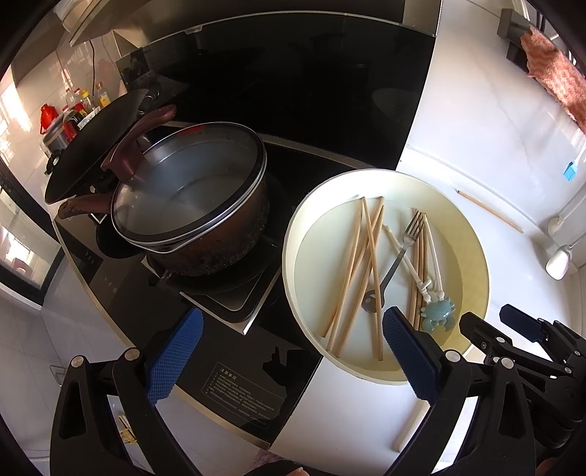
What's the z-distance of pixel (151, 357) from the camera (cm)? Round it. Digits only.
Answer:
6
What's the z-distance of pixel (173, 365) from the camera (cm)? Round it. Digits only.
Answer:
7
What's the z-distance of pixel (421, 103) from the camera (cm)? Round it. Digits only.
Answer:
31
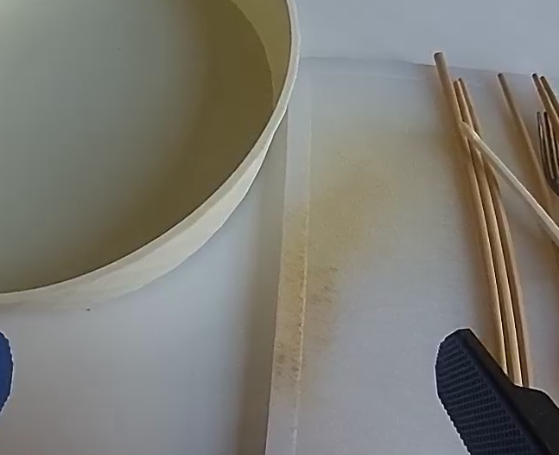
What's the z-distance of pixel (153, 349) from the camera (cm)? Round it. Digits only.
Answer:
27
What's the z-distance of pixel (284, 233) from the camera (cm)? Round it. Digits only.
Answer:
28
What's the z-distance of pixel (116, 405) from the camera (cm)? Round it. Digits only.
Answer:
25
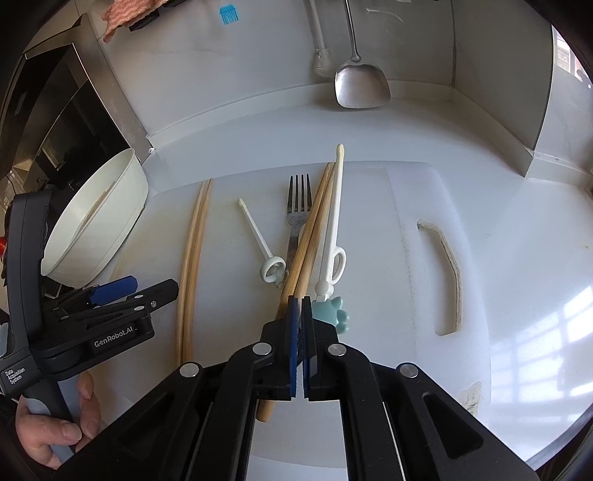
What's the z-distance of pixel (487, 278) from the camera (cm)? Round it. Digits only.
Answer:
14
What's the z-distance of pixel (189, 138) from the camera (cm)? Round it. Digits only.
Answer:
43
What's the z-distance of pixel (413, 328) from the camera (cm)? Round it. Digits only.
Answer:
13
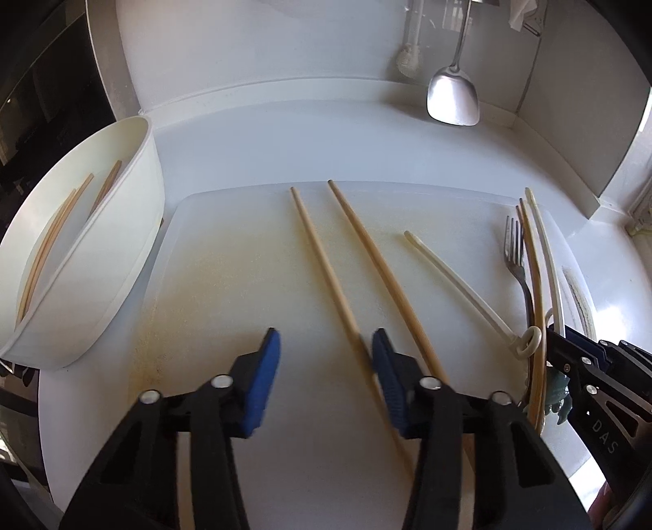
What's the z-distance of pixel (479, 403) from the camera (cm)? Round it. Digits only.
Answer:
7
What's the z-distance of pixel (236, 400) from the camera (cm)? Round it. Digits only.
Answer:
7
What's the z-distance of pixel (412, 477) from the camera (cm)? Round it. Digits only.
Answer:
9
